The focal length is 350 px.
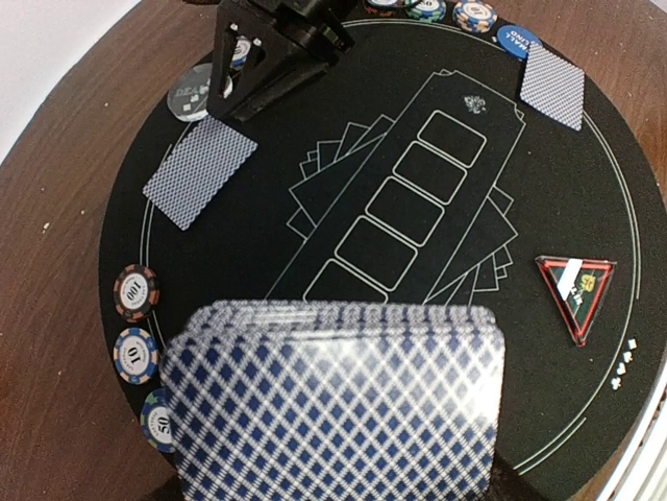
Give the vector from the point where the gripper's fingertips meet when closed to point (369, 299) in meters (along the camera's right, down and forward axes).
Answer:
(0.016, -0.029, 0.127)

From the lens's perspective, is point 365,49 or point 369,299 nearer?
point 369,299

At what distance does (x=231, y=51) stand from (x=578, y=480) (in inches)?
15.08

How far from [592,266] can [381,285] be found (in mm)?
158

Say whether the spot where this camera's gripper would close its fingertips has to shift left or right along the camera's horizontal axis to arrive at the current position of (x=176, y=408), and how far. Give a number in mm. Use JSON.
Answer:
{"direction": "left", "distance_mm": 30}

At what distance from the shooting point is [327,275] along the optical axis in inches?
8.86

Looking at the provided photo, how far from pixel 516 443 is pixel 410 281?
132mm

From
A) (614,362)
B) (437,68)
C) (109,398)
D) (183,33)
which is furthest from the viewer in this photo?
(183,33)

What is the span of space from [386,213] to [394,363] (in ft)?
0.601

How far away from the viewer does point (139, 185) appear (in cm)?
25.3

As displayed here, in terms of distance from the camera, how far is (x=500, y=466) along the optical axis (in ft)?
0.217

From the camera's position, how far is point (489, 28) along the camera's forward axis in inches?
10.39

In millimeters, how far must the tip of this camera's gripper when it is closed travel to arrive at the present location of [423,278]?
143

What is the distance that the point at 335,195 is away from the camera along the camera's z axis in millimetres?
237

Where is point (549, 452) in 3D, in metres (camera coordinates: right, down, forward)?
(0.142, 0.131, 0.186)

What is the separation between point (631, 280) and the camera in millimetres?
208

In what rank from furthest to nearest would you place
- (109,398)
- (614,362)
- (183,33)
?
1. (183,33)
2. (109,398)
3. (614,362)

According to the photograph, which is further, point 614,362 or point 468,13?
point 468,13

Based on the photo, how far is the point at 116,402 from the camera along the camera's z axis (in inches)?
8.51

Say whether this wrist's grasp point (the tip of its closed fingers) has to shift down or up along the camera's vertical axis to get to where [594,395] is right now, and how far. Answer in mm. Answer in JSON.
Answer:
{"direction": "down", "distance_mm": 42}

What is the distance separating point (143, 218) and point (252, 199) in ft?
0.308

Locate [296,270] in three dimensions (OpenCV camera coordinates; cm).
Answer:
(-3.0, 0.6, 22.7)

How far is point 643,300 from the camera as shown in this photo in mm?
203

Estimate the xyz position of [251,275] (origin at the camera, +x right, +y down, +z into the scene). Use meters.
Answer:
(-0.060, 0.009, 0.229)

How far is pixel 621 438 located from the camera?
0.595 feet

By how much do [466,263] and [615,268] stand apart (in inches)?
4.96
